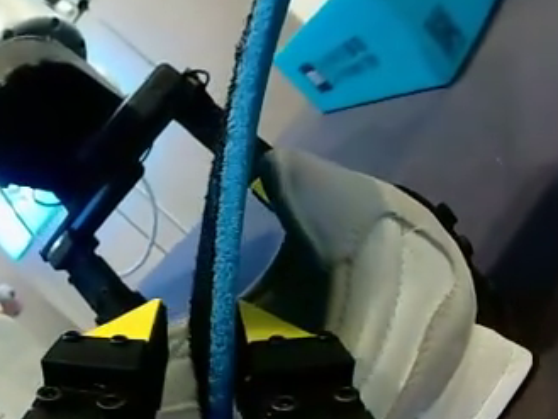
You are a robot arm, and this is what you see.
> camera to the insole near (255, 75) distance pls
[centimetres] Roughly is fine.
8 cm
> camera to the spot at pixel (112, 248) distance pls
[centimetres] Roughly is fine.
200 cm
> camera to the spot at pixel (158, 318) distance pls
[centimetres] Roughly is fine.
11 cm
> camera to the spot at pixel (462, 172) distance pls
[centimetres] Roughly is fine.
23 cm
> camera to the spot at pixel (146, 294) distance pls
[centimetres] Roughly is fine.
71 cm
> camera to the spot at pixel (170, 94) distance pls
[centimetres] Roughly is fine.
16 cm
